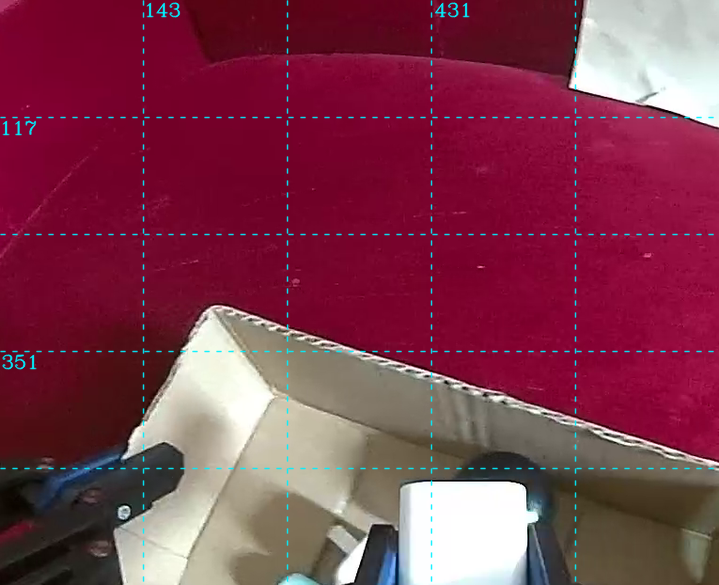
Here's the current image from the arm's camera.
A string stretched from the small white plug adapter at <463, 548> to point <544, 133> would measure 29 centimetres.
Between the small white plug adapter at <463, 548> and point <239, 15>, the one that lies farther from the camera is point <239, 15>.
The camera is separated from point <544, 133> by 34 centimetres.
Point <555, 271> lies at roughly 27 centimetres from the camera.
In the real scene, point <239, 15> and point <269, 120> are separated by 18 centimetres, point to point.
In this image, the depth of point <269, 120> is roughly 42 centimetres.
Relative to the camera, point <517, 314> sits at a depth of 26 centimetres.
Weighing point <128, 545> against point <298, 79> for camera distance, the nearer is point <128, 545>.
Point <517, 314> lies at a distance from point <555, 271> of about 3 centimetres.
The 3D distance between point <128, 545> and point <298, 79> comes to 38 centimetres.
